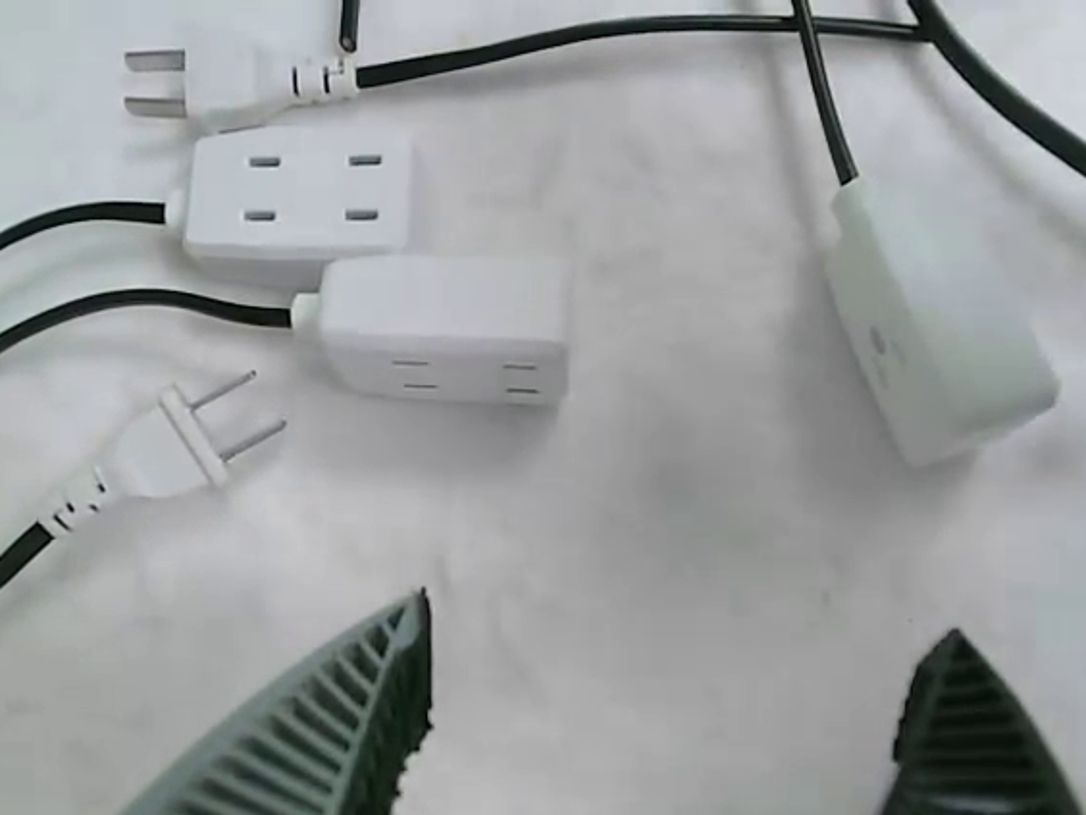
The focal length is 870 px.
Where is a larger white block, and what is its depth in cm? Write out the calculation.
Position in the image: (934, 318)
Endpoints: (861, 179), (990, 438)
Apparent size = sqrt((990 - 861)**2 + (438 - 179)**2) = 289 px
Physical size ~ 5.3 cm
Distance = focal length * physical size / apparent size = 870 * 5.3 / 289 = 16.0 cm
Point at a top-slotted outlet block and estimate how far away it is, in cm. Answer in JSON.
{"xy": [299, 193], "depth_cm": 17.0}
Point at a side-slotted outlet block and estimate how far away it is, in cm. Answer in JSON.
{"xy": [443, 330], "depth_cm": 15.4}
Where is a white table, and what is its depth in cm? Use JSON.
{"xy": [674, 494], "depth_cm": 17.3}
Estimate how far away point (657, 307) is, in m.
0.177
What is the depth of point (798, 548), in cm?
17.0
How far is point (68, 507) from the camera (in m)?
0.170
